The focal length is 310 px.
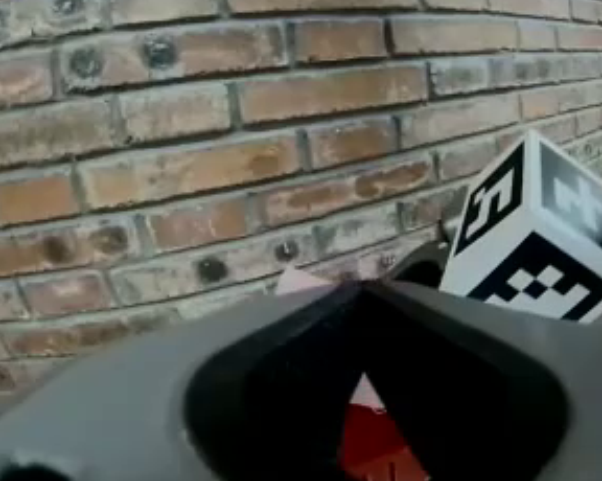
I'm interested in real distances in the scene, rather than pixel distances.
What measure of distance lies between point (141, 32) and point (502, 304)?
35.9 centimetres

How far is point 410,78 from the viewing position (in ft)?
1.095

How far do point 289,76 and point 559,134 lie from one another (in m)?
0.513

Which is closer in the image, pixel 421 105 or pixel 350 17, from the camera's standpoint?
pixel 350 17

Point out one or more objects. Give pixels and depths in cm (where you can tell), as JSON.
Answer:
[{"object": "brick wall", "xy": [199, 19], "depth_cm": 25.8}, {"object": "red fire extinguisher box", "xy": [379, 479]}]

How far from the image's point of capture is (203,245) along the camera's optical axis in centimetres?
36.6

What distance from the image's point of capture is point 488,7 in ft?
1.020

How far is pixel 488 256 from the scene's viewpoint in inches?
4.74

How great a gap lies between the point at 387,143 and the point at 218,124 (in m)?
0.202

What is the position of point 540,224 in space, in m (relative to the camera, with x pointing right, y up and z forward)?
(0.089, 0.000, 0.101)

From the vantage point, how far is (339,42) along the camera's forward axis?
297 mm

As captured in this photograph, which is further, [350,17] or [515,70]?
[515,70]

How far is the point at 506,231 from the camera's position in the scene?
11.2 centimetres

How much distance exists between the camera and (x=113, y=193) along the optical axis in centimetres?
31.6

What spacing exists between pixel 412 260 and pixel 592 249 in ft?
0.491

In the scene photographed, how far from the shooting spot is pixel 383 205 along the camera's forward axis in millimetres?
401

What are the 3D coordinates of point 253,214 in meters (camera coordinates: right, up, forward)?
(-0.053, 0.028, 0.363)

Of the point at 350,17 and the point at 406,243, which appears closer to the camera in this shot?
the point at 350,17
